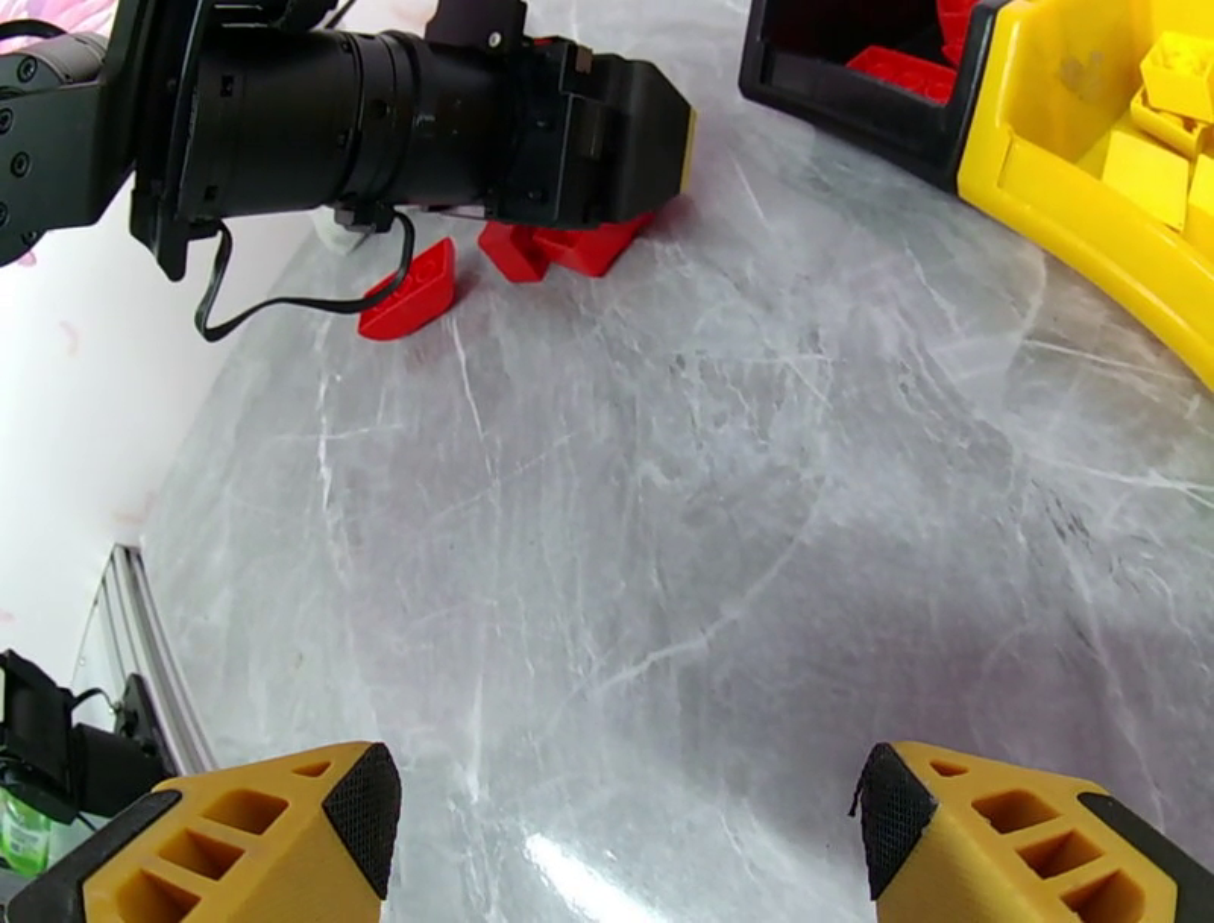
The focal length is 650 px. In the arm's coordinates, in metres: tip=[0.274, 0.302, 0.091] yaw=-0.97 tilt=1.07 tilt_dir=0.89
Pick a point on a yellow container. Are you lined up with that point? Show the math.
Yellow container: pixel (1064, 66)
Going straight down, the gripper lands at: (773, 782)
Error right in the image: about 0.152 m
Error up in the image: about 0.181 m
Image right, in the arm's axes = (cos(yaw), sin(yaw)) = (cos(-0.97), sin(-0.97)) = (0.565, -0.825)
Image up, in the arm's axes = (-sin(yaw), cos(yaw)) = (0.825, 0.565)
Move = error right * image right + error up * image up = 0.152 * (0.565, -0.825) + 0.181 * (0.825, 0.565) = (0.235, -0.023) m
Goal = tip + move = (0.274, 0.302) + (0.235, -0.023) = (0.509, 0.279) m
Distance to move = sqrt(0.235^2 + (-0.023)^2) = 0.236 m
Lined up (within 0.02 m)? 0.236 >= 0.02, so no
